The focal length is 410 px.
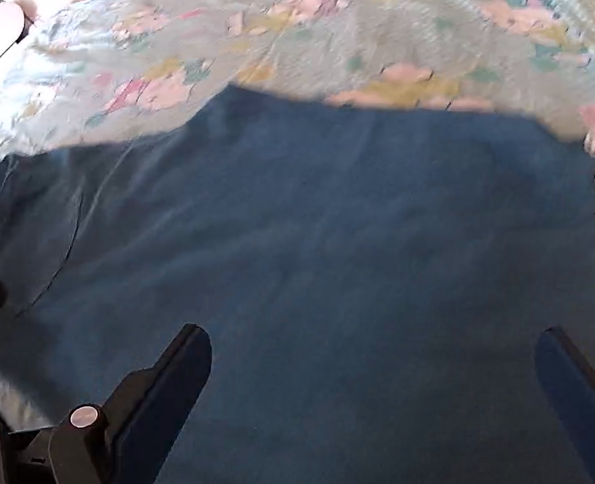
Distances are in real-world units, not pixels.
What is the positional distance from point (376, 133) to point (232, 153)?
0.084 metres

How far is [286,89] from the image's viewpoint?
11.13 inches

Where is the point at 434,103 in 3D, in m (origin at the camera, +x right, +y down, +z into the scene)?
(0.083, -0.086, 0.231)

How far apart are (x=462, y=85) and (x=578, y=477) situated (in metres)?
0.231

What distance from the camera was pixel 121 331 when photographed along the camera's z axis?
0.602 feet

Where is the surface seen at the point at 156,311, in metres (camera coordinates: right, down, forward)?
(-0.068, 0.033, 0.184)

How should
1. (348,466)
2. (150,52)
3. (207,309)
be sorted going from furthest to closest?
(150,52), (207,309), (348,466)

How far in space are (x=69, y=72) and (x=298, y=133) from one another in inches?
16.30

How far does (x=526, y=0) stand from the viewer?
277 mm

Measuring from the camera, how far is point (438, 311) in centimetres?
14.9

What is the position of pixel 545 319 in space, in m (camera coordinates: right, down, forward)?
(0.092, 0.031, 0.131)

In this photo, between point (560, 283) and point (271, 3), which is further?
point (271, 3)

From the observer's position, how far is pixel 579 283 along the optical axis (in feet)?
0.435

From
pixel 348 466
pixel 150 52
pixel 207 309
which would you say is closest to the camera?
pixel 348 466

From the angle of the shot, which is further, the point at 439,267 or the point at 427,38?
the point at 427,38

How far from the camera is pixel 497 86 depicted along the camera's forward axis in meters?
0.226

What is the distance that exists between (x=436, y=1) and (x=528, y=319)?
29.7 centimetres

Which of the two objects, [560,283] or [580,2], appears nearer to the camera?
[560,283]

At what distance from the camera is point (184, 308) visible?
0.597 feet

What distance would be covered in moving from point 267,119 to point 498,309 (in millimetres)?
171

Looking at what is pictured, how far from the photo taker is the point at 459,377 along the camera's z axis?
0.436ft

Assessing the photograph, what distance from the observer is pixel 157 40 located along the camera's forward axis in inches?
16.16

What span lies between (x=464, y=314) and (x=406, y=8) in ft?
0.920
